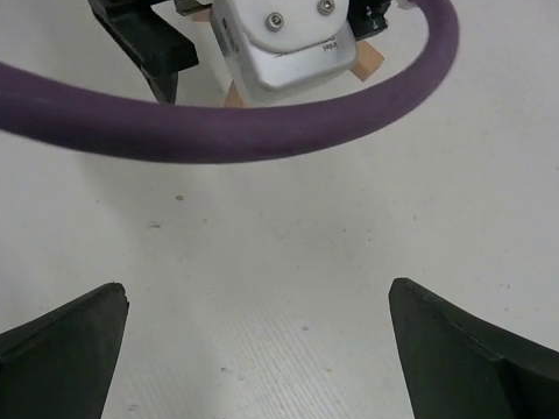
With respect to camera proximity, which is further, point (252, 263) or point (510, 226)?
point (510, 226)

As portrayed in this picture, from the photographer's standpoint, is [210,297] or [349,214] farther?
[349,214]

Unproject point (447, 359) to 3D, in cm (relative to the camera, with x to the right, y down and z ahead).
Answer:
(3.7, 3.3, 10.0)

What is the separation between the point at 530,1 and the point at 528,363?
0.550m

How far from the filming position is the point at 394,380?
320 mm

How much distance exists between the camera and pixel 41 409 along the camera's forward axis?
0.092 m

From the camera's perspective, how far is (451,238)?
0.375 m

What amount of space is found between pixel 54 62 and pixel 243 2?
0.260 meters

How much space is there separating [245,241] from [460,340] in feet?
0.811

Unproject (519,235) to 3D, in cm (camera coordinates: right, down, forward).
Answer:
(20.5, 2.3, 39.2)

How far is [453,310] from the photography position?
0.112 m

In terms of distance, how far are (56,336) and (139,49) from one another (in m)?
0.135

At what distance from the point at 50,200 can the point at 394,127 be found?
0.279 meters

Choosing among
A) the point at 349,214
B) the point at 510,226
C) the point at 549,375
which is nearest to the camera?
the point at 549,375

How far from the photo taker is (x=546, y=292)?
1.238 feet

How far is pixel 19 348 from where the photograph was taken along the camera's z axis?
3.49 inches

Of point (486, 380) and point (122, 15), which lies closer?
point (486, 380)

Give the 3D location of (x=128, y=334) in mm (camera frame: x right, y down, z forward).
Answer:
(-97, 81, 290)

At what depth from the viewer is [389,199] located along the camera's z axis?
1.229 feet

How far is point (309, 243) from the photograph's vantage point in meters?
0.344

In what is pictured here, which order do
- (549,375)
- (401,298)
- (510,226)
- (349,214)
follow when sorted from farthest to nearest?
1. (510,226)
2. (349,214)
3. (401,298)
4. (549,375)

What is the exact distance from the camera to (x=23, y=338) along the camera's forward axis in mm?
95

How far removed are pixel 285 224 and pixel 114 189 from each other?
0.126 meters
